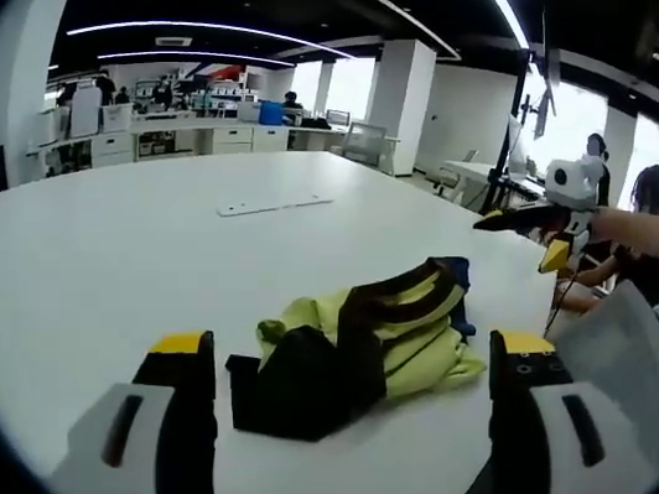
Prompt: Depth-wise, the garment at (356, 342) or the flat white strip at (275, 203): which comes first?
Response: The garment.

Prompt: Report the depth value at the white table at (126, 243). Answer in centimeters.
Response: 37.4 cm.

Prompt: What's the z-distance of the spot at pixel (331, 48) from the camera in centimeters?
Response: 448.3 cm.

